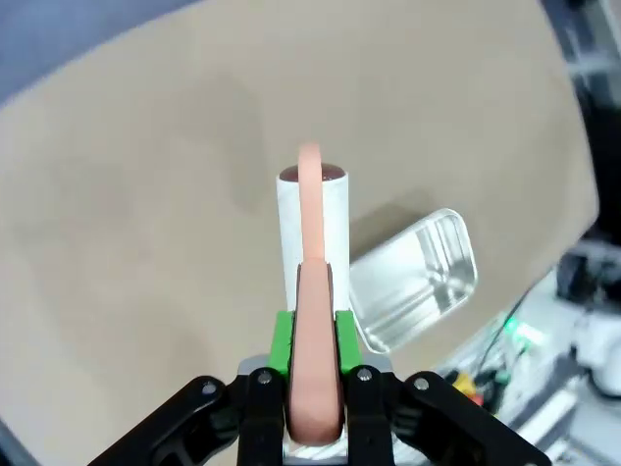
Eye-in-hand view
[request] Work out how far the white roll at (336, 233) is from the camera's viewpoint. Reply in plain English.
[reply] Roughly 198 millimeters from the viewpoint.
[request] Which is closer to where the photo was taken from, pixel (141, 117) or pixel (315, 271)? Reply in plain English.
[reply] The nearer one is pixel (315, 271).
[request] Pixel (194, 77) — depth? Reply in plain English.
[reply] Roughly 359 millimeters from the viewpoint.
